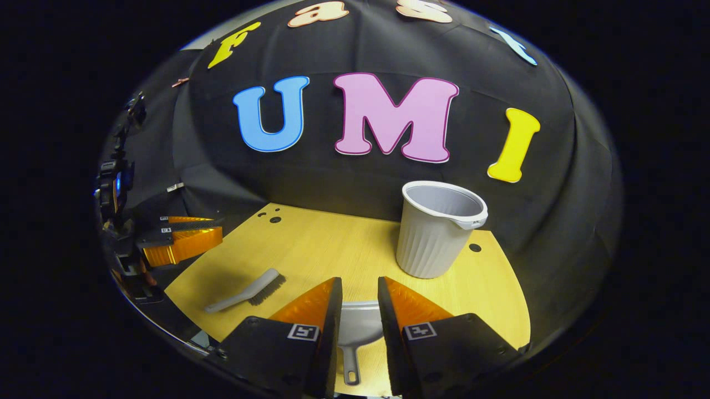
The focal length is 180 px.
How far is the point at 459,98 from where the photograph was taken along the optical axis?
34.2cm

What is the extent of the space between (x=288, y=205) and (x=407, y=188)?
59.5 cm

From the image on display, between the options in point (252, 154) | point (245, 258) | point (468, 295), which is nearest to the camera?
point (468, 295)

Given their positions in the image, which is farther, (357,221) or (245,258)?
(357,221)

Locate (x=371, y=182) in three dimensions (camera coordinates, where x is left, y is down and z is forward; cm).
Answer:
(-5.2, -8.5, 59.9)

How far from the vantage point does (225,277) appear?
1.236 feet

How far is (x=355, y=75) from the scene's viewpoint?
37.2 cm

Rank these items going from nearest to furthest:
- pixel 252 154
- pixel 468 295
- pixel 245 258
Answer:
pixel 468 295 < pixel 245 258 < pixel 252 154

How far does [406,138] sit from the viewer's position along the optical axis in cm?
46.6

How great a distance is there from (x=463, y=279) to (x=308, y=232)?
0.548 m

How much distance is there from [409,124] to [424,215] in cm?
29.6

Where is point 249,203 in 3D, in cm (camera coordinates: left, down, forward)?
(57.8, -0.5, 83.7)

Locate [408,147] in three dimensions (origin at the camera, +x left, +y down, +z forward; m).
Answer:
(-0.155, -0.188, 0.483)

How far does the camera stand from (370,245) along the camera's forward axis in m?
0.565

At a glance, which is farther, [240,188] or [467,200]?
[240,188]

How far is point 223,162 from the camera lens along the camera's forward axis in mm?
679

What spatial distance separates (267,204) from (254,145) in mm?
364

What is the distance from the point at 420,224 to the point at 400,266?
7.36 inches

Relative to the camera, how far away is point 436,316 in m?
0.081

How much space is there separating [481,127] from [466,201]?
25.8cm

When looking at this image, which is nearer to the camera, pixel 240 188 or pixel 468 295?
pixel 468 295

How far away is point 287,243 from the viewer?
56.2 centimetres

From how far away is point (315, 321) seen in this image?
0.084 meters
